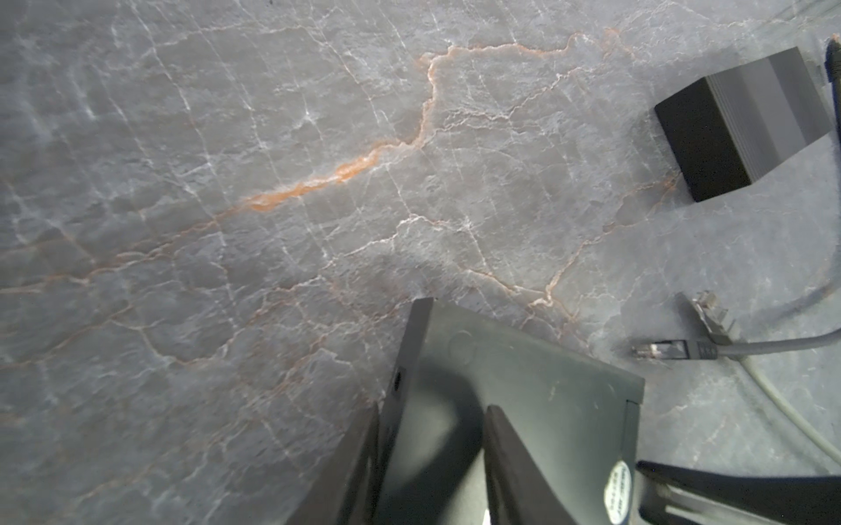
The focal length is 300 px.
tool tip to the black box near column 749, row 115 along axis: 0.14 metres
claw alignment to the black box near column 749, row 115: 0.20 metres right; 0.08 metres up
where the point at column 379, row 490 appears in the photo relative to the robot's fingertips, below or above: below
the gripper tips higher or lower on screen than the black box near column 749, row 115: lower
